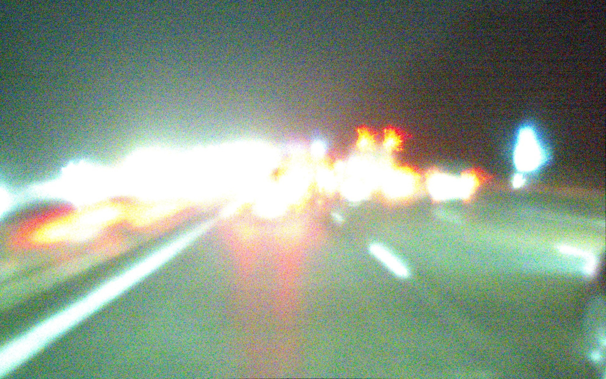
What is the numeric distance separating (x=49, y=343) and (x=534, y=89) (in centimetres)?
5836

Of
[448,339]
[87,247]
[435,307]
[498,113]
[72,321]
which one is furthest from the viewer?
[498,113]

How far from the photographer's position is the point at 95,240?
29.4 m

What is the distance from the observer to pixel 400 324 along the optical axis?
10840 mm

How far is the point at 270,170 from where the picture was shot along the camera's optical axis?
29.5 meters

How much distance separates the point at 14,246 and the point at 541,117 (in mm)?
56112

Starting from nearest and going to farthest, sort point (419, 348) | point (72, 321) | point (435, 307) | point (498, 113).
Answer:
point (419, 348) → point (72, 321) → point (435, 307) → point (498, 113)

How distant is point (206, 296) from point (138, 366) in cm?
455

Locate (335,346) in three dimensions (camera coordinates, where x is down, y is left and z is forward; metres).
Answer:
(1.42, -0.31, 9.59)

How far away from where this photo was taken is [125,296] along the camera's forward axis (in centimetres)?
1341

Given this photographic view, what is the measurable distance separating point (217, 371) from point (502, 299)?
5.69 meters

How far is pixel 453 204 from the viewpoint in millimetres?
46701

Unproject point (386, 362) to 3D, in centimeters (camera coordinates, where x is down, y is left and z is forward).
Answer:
(143, -70, 884)

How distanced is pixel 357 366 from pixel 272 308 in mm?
3183

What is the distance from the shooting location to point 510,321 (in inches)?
433

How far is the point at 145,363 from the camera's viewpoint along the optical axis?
855 centimetres

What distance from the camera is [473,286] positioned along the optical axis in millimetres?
14326

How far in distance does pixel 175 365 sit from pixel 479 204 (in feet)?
128

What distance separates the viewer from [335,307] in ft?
40.6

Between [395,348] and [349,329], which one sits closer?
[395,348]

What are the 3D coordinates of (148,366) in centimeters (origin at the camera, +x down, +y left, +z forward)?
(140, 119, 842)

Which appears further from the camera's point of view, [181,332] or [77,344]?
[181,332]

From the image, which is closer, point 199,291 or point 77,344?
point 77,344
